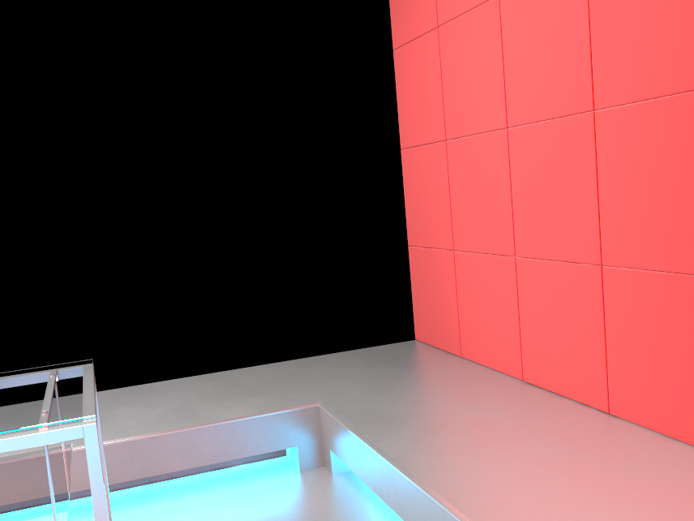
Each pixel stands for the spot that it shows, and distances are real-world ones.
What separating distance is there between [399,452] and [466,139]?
1445mm

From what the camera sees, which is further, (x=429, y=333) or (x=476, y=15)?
(x=429, y=333)

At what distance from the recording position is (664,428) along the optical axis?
7.17 feet

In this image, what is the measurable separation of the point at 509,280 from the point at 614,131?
0.83 metres

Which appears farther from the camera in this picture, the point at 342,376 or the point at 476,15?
the point at 342,376

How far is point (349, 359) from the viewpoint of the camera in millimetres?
3508

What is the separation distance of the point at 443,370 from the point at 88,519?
1.54 m

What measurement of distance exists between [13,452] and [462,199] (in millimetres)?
2047

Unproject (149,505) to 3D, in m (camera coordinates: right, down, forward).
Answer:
(-0.71, 0.89, 2.58)

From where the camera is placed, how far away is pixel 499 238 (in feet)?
9.60

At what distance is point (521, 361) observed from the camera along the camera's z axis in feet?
9.45

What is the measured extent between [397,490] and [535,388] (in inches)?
35.4

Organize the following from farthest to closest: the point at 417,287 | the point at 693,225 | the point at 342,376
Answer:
1. the point at 417,287
2. the point at 342,376
3. the point at 693,225

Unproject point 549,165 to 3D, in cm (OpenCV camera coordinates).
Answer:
(72, -33, 257)

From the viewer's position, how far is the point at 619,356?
7.67 ft

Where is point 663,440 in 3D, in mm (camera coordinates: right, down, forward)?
(940, 534, 2154)

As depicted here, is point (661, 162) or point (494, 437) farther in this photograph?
point (494, 437)

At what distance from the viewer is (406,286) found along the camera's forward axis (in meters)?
3.78

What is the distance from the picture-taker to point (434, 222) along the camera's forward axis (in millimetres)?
3458

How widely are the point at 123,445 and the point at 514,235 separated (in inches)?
65.4

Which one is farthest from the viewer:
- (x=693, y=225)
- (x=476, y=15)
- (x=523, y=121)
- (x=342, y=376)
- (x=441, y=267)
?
(x=441, y=267)

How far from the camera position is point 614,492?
6.02ft

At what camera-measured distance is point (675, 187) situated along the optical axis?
204cm
